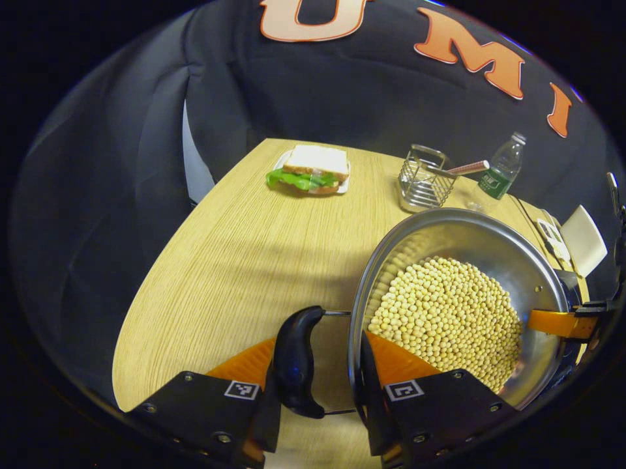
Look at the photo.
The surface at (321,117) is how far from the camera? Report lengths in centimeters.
The depth is 45.8 cm.

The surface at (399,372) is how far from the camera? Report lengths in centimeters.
The depth is 7.1 cm.

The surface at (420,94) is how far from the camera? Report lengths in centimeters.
The depth is 34.1 cm.

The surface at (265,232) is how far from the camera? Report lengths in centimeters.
The depth is 24.3 cm.

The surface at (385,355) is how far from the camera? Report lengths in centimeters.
The depth is 8.8 cm.

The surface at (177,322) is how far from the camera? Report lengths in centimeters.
The depth is 15.5 cm.

